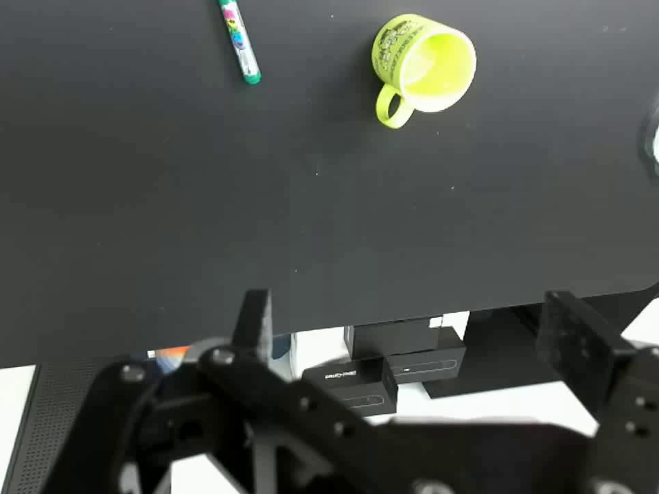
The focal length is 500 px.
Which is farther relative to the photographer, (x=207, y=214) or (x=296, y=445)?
(x=207, y=214)

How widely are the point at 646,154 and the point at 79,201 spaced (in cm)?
84.5

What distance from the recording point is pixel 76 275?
0.664m

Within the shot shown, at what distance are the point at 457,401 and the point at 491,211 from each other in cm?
58.3

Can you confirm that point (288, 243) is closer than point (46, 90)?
No

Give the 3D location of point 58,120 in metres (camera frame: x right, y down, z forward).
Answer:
(-0.302, -0.141, 0.553)

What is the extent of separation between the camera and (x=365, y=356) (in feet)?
3.378

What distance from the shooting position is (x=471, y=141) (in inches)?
28.25

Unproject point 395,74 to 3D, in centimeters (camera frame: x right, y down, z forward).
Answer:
(7.1, -18.6, 54.6)

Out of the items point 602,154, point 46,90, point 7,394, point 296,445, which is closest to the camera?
point 296,445

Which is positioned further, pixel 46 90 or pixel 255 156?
pixel 255 156

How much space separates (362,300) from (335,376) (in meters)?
0.272

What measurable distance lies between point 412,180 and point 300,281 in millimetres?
227

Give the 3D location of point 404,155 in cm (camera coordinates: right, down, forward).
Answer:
(10.3, -12.7, 70.0)

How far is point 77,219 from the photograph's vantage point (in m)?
0.621

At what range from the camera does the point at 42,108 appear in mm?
541

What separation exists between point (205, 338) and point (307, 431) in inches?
29.02

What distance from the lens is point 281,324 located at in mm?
813

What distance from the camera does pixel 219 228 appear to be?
2.240ft

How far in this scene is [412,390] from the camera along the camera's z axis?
1.199 meters

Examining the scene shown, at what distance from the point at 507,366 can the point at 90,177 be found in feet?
3.591

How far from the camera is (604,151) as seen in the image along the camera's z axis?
2.616ft

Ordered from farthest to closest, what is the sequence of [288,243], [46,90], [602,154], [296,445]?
[602,154], [288,243], [46,90], [296,445]
